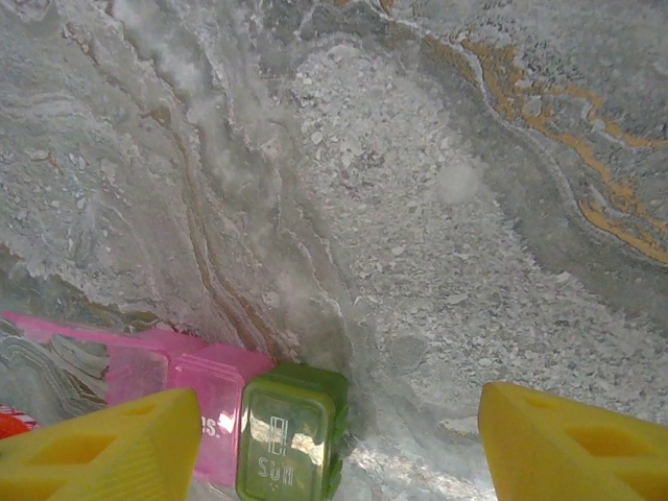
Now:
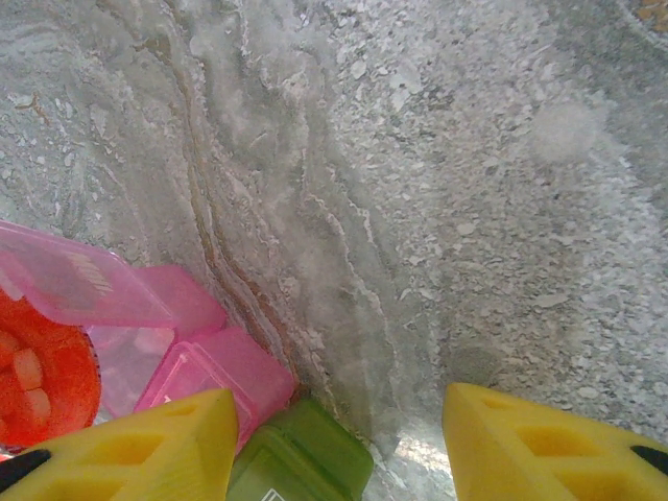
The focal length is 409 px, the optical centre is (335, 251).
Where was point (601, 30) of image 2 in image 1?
[475, 117]
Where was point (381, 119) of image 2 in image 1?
[335, 173]
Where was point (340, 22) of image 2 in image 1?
[303, 103]
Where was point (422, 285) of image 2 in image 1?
[369, 293]
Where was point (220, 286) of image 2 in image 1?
[215, 302]
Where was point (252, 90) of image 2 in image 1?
[237, 150]
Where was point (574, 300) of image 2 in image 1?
[472, 297]
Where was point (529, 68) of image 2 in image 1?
[433, 140]
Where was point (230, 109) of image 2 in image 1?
[220, 164]
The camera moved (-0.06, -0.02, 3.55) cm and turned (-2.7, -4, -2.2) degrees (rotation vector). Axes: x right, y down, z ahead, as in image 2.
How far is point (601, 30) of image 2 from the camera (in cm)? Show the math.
Match in image 1: (475, 117)
Lens distortion: small
Without the rotation = (475, 117) rotated by (2.7, 4, 2.2) degrees = (516, 98)
Shift in x = 516 − 601 = -85 px
Pixels from centre = 516 − 335 = 181 px
Depth = (focal length × move right − pixels from centre × move ahead) ÷ shift = (409 × (-0.06) − 181 × 3.55) ÷ (-85) = (-24.54 − 642.55) ÷ (-85) = -667.09 ÷ (-85) = 7.8 cm
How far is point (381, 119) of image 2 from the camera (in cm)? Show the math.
Match in image 1: (335, 173)
Lens distortion: small
Without the rotation = (335, 173) rotated by (2.7, 4, 2.2) degrees = (367, 153)
Shift in y = 153 − 119 = 34 px
Pixels from centre = 153 − 251 = -98 px
Depth = (focal length × move down − pixels from centre × move ahead) ÷ shift = (409 × (-0.02) − (-98) × 3.55) ÷ 34 = (-8.18 − (-347.9)) ÷ 34 = 339.72 ÷ 34 = 10.0 cm
